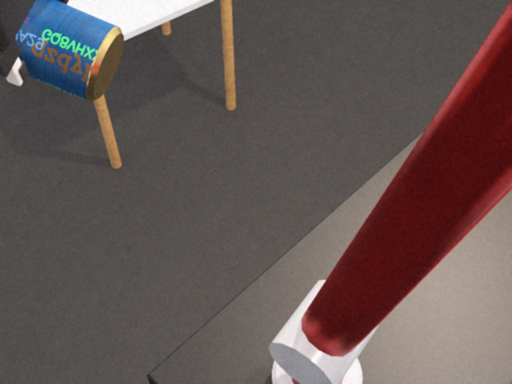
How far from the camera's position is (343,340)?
59.2 centimetres

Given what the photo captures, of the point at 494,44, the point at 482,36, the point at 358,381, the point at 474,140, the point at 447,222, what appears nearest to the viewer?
the point at 494,44

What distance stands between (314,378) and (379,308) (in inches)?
6.19

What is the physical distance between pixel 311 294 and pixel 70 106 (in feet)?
5.398

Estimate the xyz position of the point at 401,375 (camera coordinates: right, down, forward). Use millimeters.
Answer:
(155, 196, 785)

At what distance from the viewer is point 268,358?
797 millimetres

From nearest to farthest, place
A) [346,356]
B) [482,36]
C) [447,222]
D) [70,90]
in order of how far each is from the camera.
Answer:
[447,222], [70,90], [346,356], [482,36]

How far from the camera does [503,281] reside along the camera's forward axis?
2.783 ft

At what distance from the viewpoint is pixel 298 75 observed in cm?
223.5

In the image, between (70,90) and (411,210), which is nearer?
(411,210)

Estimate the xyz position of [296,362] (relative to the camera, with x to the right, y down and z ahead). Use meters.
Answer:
(0.036, 0.152, 0.651)

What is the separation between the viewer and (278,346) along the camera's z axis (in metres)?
0.652

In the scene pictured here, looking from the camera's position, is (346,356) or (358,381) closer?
(346,356)

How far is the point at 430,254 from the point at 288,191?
5.104 feet

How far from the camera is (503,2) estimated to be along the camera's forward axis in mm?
2416

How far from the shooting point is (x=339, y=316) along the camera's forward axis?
0.558m

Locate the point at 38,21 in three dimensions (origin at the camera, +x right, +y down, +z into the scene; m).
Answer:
(-0.169, -0.133, 0.571)

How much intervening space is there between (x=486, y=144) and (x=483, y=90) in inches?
1.09

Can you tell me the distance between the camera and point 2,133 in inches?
83.18

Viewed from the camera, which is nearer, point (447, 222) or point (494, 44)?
point (494, 44)

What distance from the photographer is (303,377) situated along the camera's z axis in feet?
2.185

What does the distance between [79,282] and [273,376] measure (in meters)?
1.180

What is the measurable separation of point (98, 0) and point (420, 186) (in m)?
1.506
